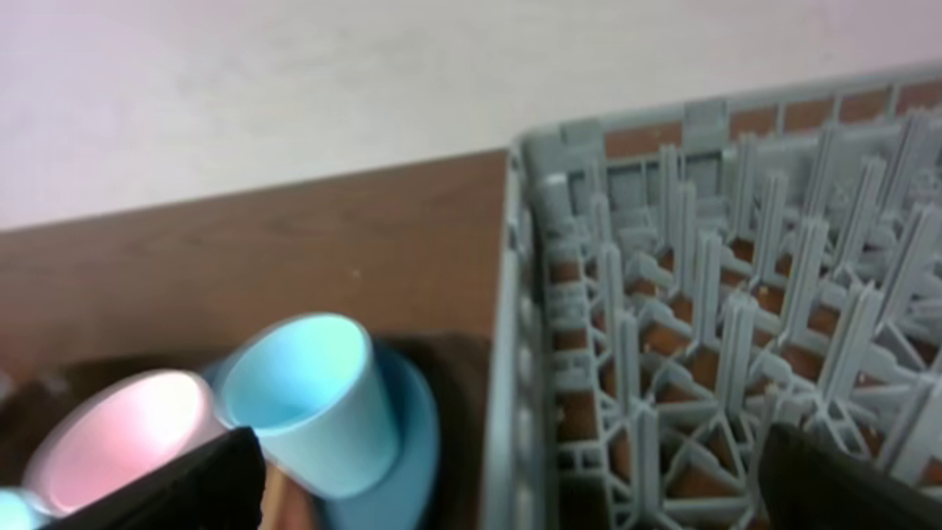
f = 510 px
* **the pale blue cup at [300, 388] left/right from fingers:** Left 11.4 centimeters
